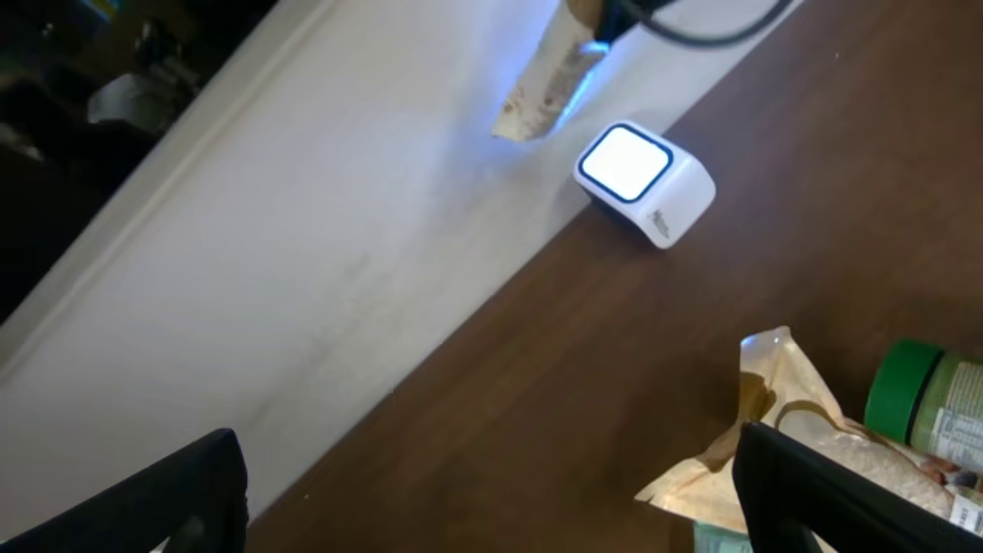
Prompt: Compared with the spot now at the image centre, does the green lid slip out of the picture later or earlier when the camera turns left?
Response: earlier

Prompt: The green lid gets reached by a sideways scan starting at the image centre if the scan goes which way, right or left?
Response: right

